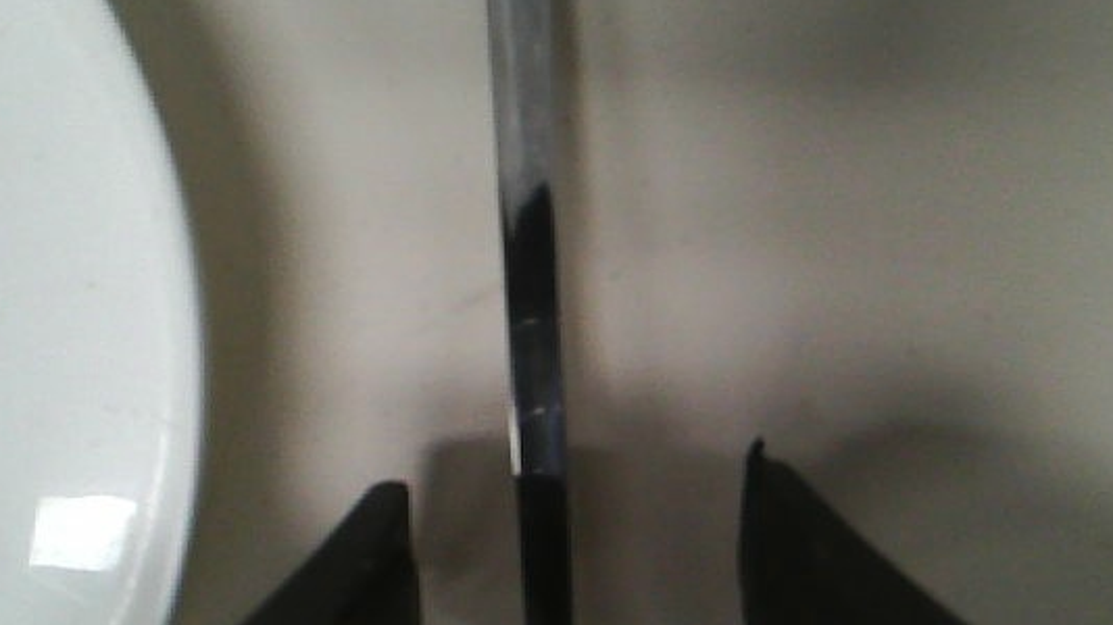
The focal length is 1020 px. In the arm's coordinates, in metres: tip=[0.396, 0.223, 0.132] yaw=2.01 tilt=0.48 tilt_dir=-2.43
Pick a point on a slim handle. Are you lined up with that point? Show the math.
Slim handle: pixel (526, 273)
Going straight down, the gripper lands at: (601, 529)
Gap right in the image ≈ -0.009 m
Gap up in the image ≈ 0.033 m
Image right, in the arm's axes = (cos(yaw), sin(yaw)) = (cos(2.01), sin(2.01)) = (-0.425, 0.905)
Image up, in the arm's axes = (-sin(yaw), cos(yaw)) = (-0.905, -0.425)
Move = gap right · image right + gap up · image up = -0.009 · (-0.425, 0.905) + 0.033 · (-0.905, -0.425) = (-0.026, -0.022) m
Goal = tip + move = (0.396, 0.223) + (-0.026, -0.022) = (0.370, 0.201) m
Distance to move = √((-0.026)² + (-0.022)²) = 0.034 m
Lined up (within 0.02 m)? 0.034 ≥ 0.02, so no
